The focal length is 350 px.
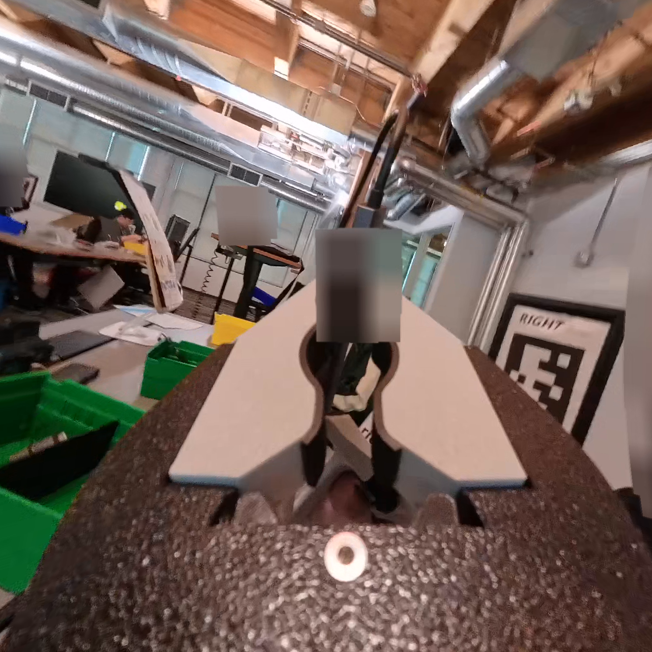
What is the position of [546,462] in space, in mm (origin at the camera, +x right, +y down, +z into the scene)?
(42, 26, 65)

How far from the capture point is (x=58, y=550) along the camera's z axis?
0.058 meters

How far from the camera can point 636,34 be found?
1.453 metres

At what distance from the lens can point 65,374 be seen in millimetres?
789

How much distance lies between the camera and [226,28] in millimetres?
3617

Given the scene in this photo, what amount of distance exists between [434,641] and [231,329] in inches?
60.35

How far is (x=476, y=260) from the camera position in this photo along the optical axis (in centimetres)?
414.7

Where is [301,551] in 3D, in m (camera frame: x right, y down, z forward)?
(-0.003, 0.032, 0.052)

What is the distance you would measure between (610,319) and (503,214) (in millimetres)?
3643

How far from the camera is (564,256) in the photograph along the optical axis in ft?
10.408

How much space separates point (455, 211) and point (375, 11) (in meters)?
2.309

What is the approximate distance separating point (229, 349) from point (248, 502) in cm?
4.4

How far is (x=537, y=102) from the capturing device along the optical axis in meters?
3.156

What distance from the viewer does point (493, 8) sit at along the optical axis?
240.1 cm

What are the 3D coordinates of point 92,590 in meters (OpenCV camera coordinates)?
(-0.032, 0.036, 0.053)

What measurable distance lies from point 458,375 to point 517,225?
4367mm

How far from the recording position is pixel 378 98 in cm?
390.8

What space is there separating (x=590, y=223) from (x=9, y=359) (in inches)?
153.27
